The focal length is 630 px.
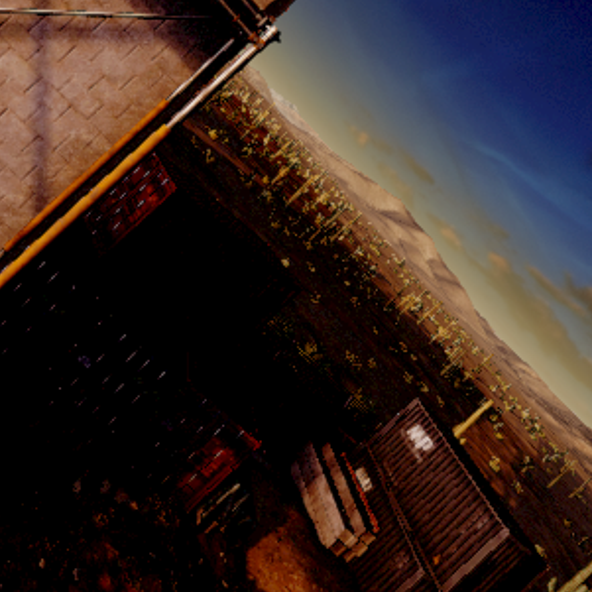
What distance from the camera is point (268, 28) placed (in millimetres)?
4120

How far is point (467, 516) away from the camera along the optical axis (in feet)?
65.8

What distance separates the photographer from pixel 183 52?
5.72 m

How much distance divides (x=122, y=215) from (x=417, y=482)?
12947mm

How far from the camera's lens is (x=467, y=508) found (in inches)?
793

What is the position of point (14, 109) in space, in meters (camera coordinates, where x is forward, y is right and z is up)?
(5.67, -2.60, 1.75)

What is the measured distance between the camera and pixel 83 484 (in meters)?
14.0

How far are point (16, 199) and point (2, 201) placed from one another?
4.9 inches

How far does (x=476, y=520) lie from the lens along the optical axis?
19723mm

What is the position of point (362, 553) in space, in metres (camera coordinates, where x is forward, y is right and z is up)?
(21.66, 2.14, -7.77)

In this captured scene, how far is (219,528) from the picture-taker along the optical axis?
56.4 ft

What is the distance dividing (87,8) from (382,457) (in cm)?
2042

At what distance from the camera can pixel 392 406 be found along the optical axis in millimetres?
66975

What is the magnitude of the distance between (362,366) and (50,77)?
64894 millimetres

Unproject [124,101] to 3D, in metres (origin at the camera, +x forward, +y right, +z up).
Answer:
(5.82, -1.64, 1.88)

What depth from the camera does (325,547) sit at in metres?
21.1
